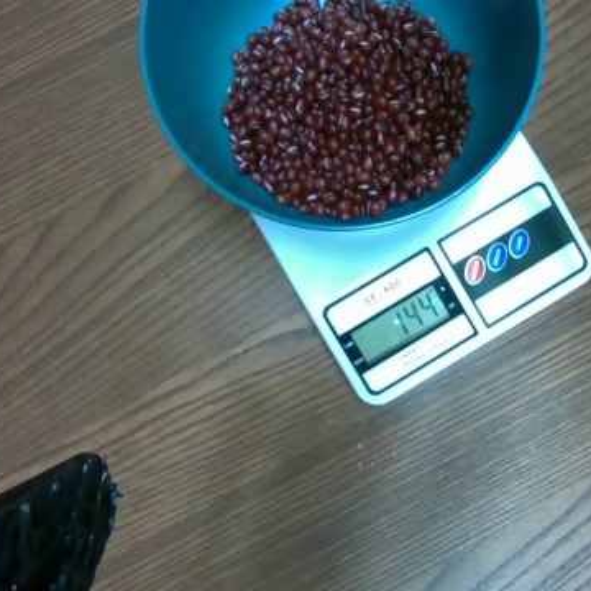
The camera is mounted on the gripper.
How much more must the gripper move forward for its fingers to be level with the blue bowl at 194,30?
approximately 20.5 centimetres
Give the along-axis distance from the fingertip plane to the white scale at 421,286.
approximately 19.4 centimetres
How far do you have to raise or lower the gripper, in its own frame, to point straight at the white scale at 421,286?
down 5.1 centimetres
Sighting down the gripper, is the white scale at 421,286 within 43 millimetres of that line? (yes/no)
no
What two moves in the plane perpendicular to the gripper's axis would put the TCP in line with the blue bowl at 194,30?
left 8.3 centimetres, then up 7.5 centimetres
